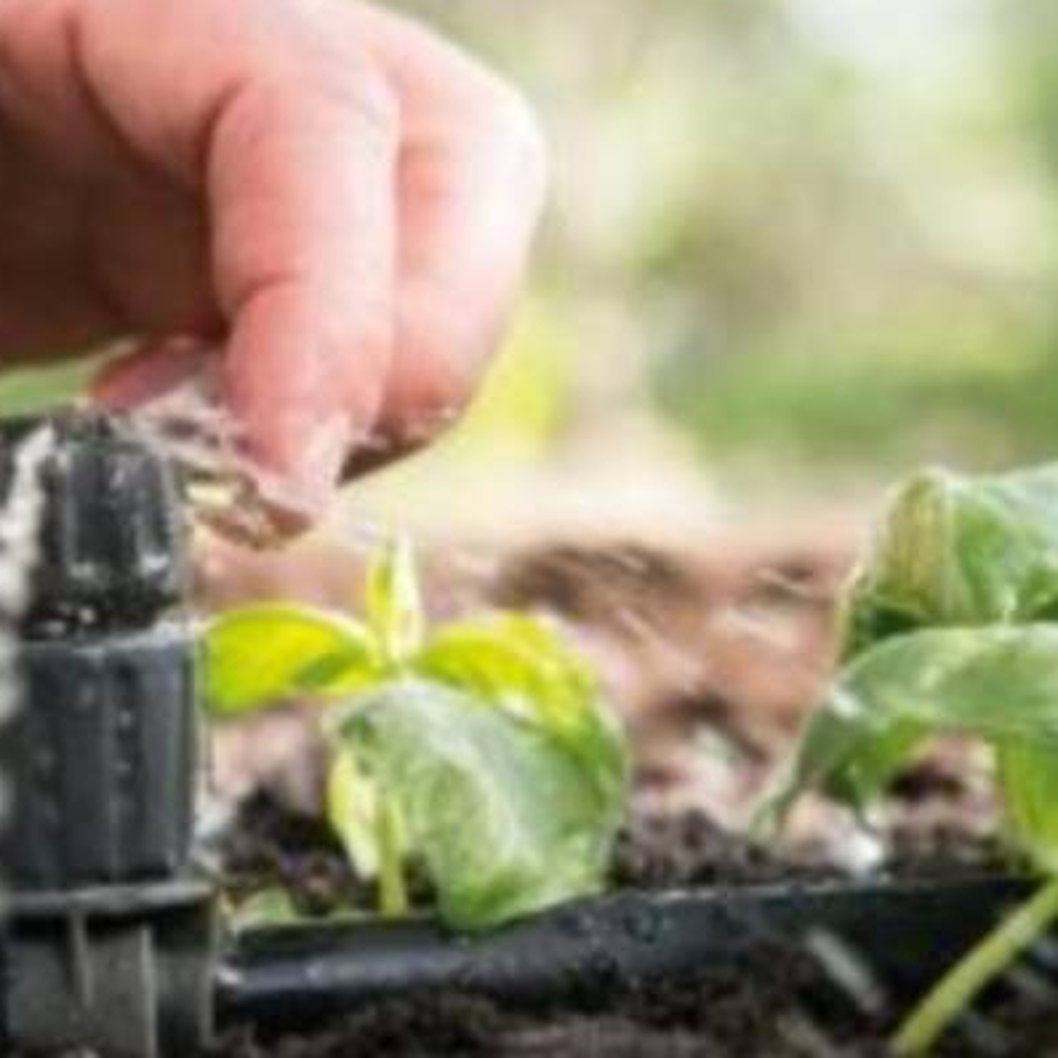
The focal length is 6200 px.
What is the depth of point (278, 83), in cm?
96.3
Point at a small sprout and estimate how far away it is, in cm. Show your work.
Pixel: (441, 744)
Edge pixels: (233, 611), (606, 862)
Apparent size = √((606 - 233)² + (862 - 611)²) = 450 px
True size ≈ 6.4 cm
Distance from the camera = focal length × true size / apparent size = 6200 × 6.4 / 450 = 88.2 cm
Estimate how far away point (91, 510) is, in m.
0.819
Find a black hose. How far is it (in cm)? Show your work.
Pixel: (619, 950)
Edge pixels: (219, 990), (1027, 886)
Apparent size = √((1027 - 219)² + (990 - 886)²) = 815 px
True size ≈ 11.4 cm
Distance from the camera = focal length × true size / apparent size = 6200 × 11.4 / 815 = 86.7 cm
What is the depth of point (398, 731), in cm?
86.0
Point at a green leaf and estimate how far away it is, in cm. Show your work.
Pixel: (481, 800)
Edge pixels: (358, 696), (590, 891)
Apparent size = √((590 - 358)² + (891 - 696)²) = 303 px
True size ≈ 4.2 cm
Distance from the camera = focal length × true size / apparent size = 6200 × 4.2 / 303 = 85.9 cm
